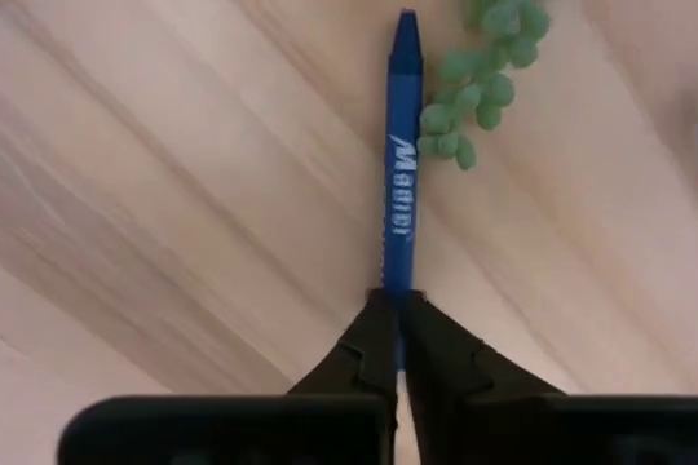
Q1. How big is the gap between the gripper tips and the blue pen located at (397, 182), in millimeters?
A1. About 34 millimeters.

